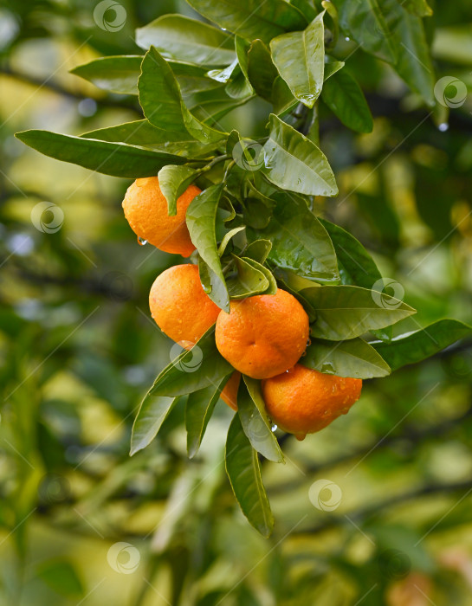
camera depth of the surface at x=253, y=7 - 0.639 m.
the green leaf at x=99, y=153 distance from lens - 0.565 m.
the citrus fruit at x=308, y=399 distance from viewpoint - 0.599 m.
